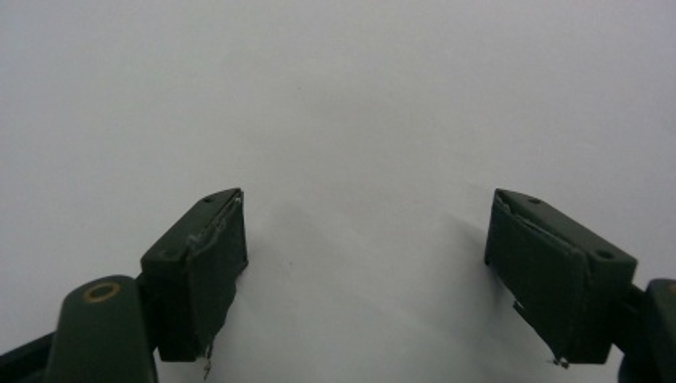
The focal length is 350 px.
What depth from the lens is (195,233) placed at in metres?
0.069

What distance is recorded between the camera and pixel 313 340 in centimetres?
9.7

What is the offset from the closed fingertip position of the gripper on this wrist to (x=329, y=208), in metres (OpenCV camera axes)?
(-0.012, -0.001, 0.002)

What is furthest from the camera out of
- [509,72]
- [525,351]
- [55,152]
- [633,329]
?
[509,72]

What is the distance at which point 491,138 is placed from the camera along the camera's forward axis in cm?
13.1

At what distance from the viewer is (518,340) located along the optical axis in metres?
0.099

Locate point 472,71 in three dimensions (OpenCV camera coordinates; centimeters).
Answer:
(5.8, -5.2, 14.8)

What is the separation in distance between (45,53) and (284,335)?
16.1 cm

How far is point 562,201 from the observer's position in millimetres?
118

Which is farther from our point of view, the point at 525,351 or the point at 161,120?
the point at 161,120

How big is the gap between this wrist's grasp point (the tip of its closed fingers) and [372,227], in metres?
0.006

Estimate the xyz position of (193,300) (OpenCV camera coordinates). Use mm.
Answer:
(-26, 20, 64)

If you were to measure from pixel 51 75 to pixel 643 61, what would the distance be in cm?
25.7

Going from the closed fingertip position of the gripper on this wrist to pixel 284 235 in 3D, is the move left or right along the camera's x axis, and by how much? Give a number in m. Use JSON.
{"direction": "left", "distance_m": 0.025}

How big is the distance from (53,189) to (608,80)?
0.221 metres

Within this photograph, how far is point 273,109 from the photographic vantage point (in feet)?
0.443

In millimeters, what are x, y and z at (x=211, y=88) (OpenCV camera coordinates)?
(-51, -42, 140)

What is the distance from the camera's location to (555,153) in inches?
5.06

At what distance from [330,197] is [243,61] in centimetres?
7.6

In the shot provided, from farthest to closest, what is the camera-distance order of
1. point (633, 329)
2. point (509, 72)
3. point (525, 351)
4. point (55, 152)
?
point (509, 72), point (55, 152), point (525, 351), point (633, 329)

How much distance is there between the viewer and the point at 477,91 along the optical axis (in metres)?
0.143

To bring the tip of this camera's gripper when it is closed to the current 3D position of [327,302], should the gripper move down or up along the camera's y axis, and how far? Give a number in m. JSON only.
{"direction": "down", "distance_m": 0.026}

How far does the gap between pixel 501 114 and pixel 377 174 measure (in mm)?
59

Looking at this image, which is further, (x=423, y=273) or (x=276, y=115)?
(x=276, y=115)

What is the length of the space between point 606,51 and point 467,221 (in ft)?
0.380

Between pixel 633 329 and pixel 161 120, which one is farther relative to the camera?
pixel 161 120

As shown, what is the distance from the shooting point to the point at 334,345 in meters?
0.096
